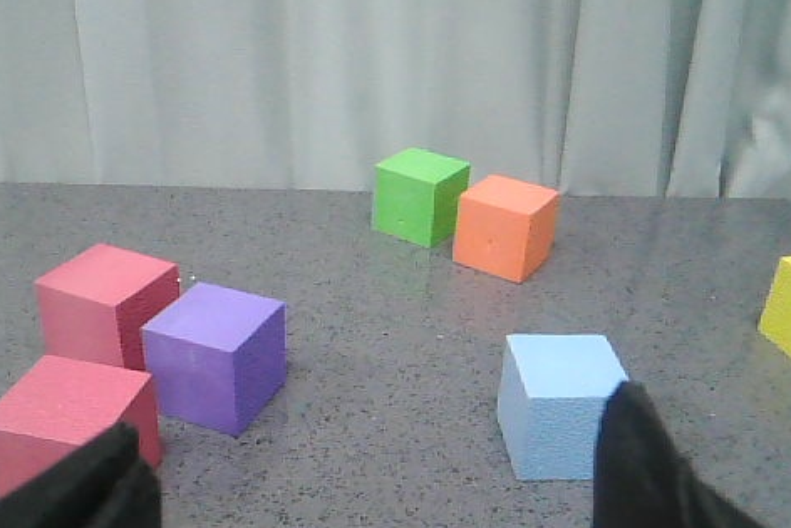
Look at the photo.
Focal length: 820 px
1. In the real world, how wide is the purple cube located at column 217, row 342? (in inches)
4
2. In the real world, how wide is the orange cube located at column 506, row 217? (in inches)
3
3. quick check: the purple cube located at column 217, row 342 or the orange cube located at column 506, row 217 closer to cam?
purple cube
